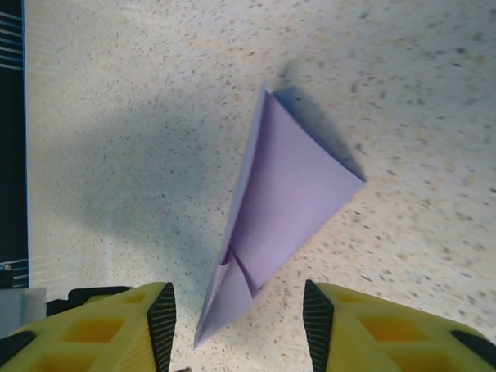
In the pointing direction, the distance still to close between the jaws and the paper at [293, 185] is 4 in.
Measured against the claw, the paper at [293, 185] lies right.
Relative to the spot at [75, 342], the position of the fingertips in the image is higher.
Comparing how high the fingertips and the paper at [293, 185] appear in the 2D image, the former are lower.
